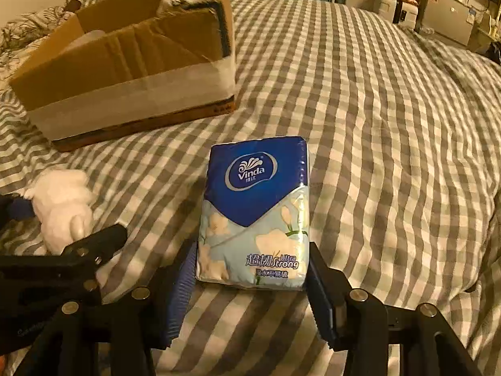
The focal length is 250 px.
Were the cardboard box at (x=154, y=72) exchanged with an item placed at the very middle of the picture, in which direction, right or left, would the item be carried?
Left
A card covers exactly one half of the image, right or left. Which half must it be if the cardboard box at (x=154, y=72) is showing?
Right
